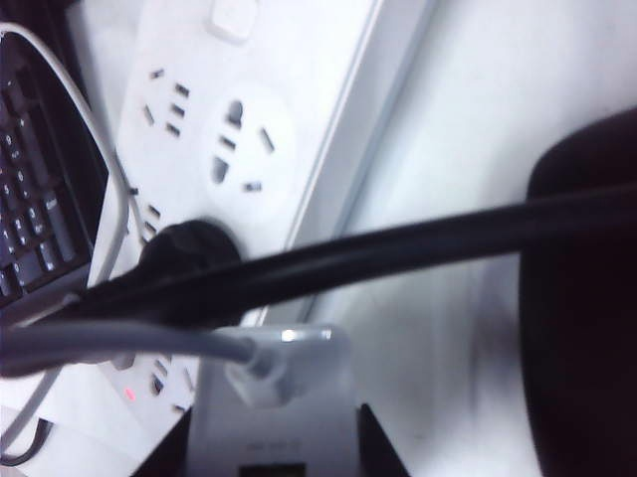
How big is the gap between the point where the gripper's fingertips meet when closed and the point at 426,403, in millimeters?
55

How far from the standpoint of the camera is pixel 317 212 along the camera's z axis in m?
0.12

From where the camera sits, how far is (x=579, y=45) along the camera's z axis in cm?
9.9

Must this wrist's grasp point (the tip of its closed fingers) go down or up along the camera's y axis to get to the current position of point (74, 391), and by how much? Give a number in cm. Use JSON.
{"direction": "down", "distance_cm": 5.5}

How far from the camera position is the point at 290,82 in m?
0.11

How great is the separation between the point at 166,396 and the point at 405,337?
0.286 feet

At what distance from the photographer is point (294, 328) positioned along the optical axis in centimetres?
9.4

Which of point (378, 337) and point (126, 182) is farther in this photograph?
point (126, 182)

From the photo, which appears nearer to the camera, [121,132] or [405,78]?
[405,78]

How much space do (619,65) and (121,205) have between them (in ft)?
0.51

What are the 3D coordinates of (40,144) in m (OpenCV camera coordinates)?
(-0.129, -0.042, 0.207)

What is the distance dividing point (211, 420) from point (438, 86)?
0.312 feet

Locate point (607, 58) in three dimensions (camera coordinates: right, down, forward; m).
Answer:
(0.060, -0.038, 0.096)

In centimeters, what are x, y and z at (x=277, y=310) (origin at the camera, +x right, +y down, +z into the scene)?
(-1.4, 2.1, 13.1)

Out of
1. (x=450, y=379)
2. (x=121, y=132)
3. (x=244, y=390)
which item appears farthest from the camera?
(x=121, y=132)

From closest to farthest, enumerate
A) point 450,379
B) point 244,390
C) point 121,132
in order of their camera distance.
point 244,390 < point 450,379 < point 121,132

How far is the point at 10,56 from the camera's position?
211 mm

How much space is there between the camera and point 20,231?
0.22 meters

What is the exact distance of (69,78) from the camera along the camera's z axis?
207 mm

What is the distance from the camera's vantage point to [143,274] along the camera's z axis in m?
0.12

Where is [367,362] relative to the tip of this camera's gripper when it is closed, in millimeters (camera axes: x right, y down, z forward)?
(23, 2, 46)

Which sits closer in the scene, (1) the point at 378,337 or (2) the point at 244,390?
(2) the point at 244,390

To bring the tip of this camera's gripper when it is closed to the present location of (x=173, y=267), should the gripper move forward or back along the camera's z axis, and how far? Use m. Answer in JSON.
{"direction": "forward", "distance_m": 0.030}

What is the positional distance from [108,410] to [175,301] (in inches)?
8.88

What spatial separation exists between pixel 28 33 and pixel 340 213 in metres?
0.18

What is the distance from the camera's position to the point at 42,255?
0.21m

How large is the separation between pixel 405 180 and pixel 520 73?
0.04 metres
